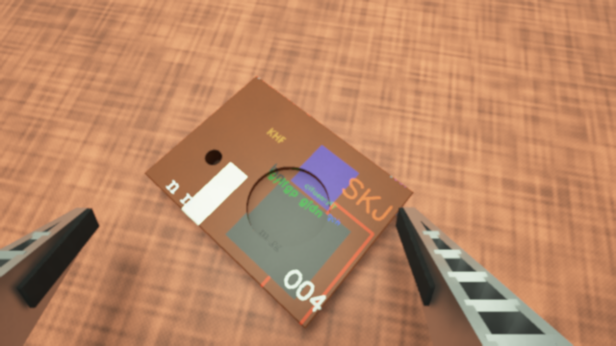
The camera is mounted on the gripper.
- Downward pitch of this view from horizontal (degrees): 67
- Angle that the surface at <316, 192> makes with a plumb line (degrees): 90
